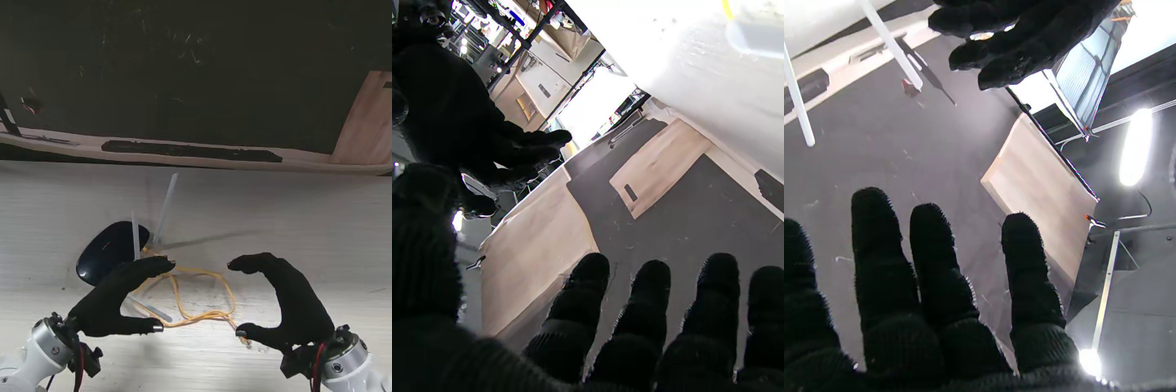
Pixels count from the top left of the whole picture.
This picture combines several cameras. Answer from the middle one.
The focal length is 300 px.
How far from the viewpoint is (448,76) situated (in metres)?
0.266

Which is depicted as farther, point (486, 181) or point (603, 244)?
point (603, 244)

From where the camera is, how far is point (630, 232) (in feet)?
2.964

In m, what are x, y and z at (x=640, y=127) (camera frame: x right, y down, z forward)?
(0.199, -0.259, 1.112)

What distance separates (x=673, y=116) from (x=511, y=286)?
0.881 m

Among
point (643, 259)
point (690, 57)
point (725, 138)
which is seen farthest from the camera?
point (643, 259)

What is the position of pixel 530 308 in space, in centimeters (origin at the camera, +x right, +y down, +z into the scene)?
(-19.9, 39.1, 104.0)

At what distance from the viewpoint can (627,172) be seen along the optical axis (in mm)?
1032

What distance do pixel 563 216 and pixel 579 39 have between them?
1.823 m

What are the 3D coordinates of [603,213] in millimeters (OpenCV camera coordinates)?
(55, 60, 1022)

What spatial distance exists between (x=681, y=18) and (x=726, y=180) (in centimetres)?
48.8

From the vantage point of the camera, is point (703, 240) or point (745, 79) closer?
point (745, 79)

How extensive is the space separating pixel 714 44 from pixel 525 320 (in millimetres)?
983

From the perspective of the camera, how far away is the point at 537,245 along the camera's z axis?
120.1 centimetres

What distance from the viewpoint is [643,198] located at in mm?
931

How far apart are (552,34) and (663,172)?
196.5cm

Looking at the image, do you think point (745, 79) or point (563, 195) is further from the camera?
point (563, 195)

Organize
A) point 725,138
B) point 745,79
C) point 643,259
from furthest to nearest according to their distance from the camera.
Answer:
1. point 643,259
2. point 725,138
3. point 745,79

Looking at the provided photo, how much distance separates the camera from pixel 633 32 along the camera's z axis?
0.587 metres

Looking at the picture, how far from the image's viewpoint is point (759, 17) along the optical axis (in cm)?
26.6

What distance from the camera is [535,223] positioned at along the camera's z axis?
128.3 cm

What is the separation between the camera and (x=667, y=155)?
935 mm

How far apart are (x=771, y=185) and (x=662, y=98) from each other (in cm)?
37.9
